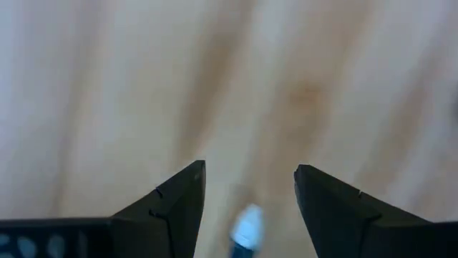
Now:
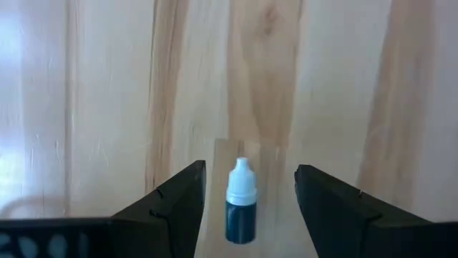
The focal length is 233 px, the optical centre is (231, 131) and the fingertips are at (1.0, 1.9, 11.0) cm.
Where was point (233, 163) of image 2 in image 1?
[245, 208]
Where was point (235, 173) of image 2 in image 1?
[245, 217]
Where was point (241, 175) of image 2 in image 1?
[251, 220]
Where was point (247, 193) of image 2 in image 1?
[254, 237]
